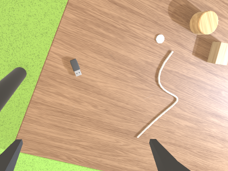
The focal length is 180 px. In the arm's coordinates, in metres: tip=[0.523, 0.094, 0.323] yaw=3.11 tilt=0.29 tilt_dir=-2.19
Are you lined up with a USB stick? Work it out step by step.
USB stick: pixel (75, 67)
Going straight down, the gripper lands at: (69, 73)
Gap right in the image ≈ 0.013 m
Gap up in the image ≈ 0.015 m
Image right, in the arm's axes = (cos(yaw), sin(yaw)) = (cos(3.11), sin(3.11)) = (-1.000, 0.032)
Image up, in the arm's axes = (-sin(yaw), cos(yaw)) = (-0.032, -1.000)
Move = gap right × image right + gap up × image up = 0.013 × (-1.000, 0.032) + 0.015 × (-0.032, -1.000) = (-0.013, -0.015) m
Goal = tip + move = (0.523, 0.094) + (-0.013, -0.015) = (0.510, 0.079) m
Length of the move = √((-0.013)² + (-0.015)²) = 0.01985 m
Lined up (within 0.02 m)? 0.01985 < 0.02, so yes
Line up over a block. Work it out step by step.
Block: pixel (219, 53)
Going straight down, the gripper lands at: (69, 73)
Gap right in the image ≈ 0.335 m
Gap up in the image ≈ 0.043 m
Image right, in the arm's axes = (cos(yaw), sin(yaw)) = (cos(3.11), sin(3.11)) = (-1.000, 0.032)
Image up, in the arm's axes = (-sin(yaw), cos(yaw)) = (-0.032, -1.000)
Move = gap right × image right + gap up × image up = 0.335 × (-1.000, 0.032) + 0.043 × (-0.032, -1.000) = (-0.336, -0.032) m
Goal = tip + move = (0.523, 0.094) + (-0.336, -0.032) = (0.187, 0.062) m
Length of the move = √((-0.336)² + (-0.032)²) = 0.338 m
Lined up already (within 0.02 m)? 0.338 ≥ 0.02, so no
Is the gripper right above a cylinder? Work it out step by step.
Cylinder: pixel (204, 22)
Going straight down, the gripper lands at: (69, 73)
Gap right in the image ≈ 0.278 m
Gap up in the image ≈ 0.107 m
Image right, in the arm's axes = (cos(yaw), sin(yaw)) = (cos(3.11), sin(3.11)) = (-1.000, 0.032)
Image up, in the arm's axes = (-sin(yaw), cos(yaw)) = (-0.032, -1.000)
Move = gap right × image right + gap up × image up = 0.278 × (-1.000, 0.032) + 0.107 × (-0.032, -1.000) = (-0.281, -0.098) m
Goal = tip + move = (0.523, 0.094) + (-0.281, -0.098) = (0.242, -0.004) m
Length of the move = √((-0.281)² + (-0.098)²) = 0.298 m
Lined up (within 0.02 m)? 0.298 ≥ 0.02, so no
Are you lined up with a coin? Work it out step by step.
Coin: pixel (160, 39)
Going straight down, the gripper lands at: (69, 73)
Gap right in the image ≈ 0.198 m
Gap up in the image ≈ 0.072 m
Image right, in the arm's axes = (cos(yaw), sin(yaw)) = (cos(3.11), sin(3.11)) = (-1.000, 0.032)
Image up, in the arm's axes = (-sin(yaw), cos(yaw)) = (-0.032, -1.000)
Move = gap right × image right + gap up × image up = 0.198 × (-1.000, 0.032) + 0.072 × (-0.032, -1.000) = (-0.200, -0.066) m
Goal = tip + move = (0.523, 0.094) + (-0.200, -0.066) = (0.323, 0.028) m
Length of the move = √((-0.200)² + (-0.066)²) = 0.211 m
Lined up (within 0.02 m)? 0.211 ≥ 0.02, so no
